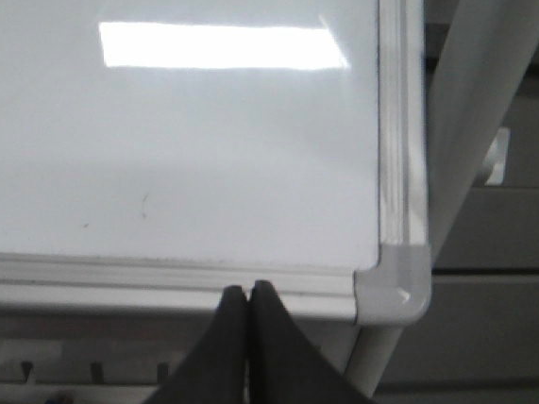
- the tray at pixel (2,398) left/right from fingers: 16 cm to the left
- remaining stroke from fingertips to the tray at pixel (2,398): 14 cm
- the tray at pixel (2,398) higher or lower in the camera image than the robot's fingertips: lower
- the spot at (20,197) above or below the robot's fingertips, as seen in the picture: above
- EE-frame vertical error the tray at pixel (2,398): 16 cm down
